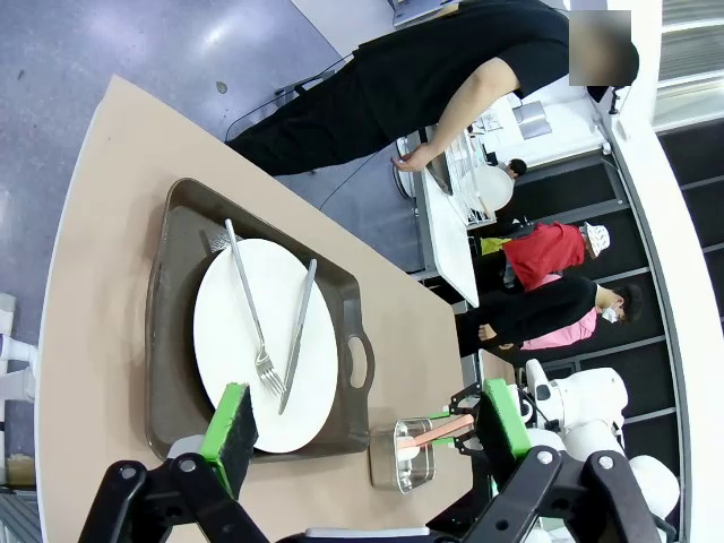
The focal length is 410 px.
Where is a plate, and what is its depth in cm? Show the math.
Position in the image: (243, 338)
Endpoints: (242, 241), (288, 450)
Apparent size = √((288 − 242)² + (450 − 241)²) = 214 px
Actual size ≈ 25.1 cm
Depth = focal length × actual size / apparent size = 410 × 25.1 / 214 = 48.1 cm
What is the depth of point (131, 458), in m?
0.295
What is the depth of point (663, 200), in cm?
302.5
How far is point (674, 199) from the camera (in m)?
2.965
